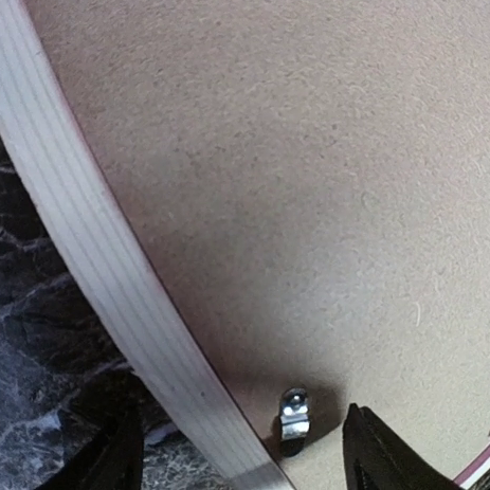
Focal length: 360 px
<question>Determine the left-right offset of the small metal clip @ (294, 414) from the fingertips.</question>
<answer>The lateral move that lines the hand up with the small metal clip @ (294, 414) is 1.5 cm to the right.</answer>
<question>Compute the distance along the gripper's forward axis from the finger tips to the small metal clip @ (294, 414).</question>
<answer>The small metal clip @ (294, 414) lies ahead of the gripper tips, along the gripper axis, by 0.6 cm.</answer>
